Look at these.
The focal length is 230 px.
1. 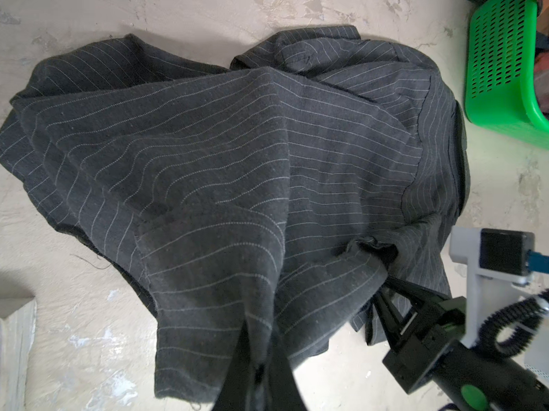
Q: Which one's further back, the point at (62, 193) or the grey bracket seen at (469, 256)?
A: The grey bracket seen at (469, 256)
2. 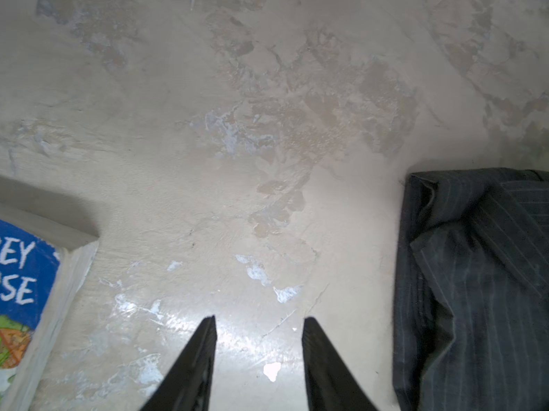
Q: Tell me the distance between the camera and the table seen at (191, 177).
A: ~199 millimeters
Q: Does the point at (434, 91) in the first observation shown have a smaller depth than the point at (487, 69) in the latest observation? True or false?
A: False
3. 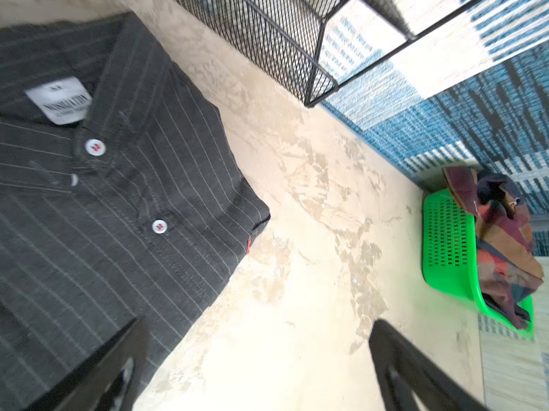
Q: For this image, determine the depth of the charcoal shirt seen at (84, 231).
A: ~158 millimeters
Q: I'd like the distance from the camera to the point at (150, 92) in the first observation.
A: ~191 millimeters
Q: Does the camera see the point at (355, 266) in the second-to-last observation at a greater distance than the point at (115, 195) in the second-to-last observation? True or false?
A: True
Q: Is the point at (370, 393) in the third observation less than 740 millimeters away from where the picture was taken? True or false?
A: True
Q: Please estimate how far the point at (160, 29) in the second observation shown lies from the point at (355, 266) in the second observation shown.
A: ~273 millimeters
